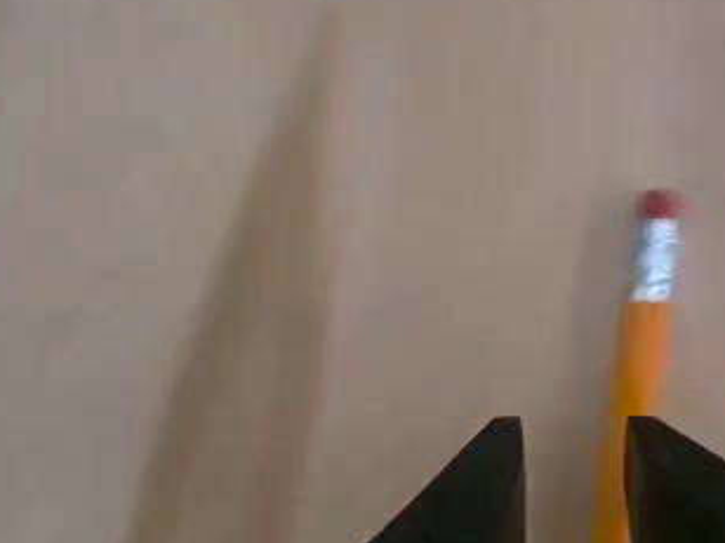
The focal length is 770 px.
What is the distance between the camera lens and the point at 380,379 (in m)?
0.124

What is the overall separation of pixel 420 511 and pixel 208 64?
97 millimetres

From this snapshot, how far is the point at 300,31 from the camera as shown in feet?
0.460

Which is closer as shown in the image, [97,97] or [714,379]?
[714,379]

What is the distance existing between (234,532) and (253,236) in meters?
0.049

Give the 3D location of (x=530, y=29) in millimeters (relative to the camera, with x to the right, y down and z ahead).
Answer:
(29, -41, 129)

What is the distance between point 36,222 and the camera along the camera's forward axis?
0.146 metres

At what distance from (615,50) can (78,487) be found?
0.377 ft

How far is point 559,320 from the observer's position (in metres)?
0.118

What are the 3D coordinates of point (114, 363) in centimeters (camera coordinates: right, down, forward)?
(-4.0, 1.6, 13.7)

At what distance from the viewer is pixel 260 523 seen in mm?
125

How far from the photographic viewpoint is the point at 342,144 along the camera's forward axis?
0.134 m

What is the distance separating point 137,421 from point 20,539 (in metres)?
0.027

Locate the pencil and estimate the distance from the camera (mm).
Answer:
(639,337), 109 mm

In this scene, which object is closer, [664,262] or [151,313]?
[664,262]

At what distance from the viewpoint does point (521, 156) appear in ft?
0.410

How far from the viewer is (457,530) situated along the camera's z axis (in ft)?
0.225
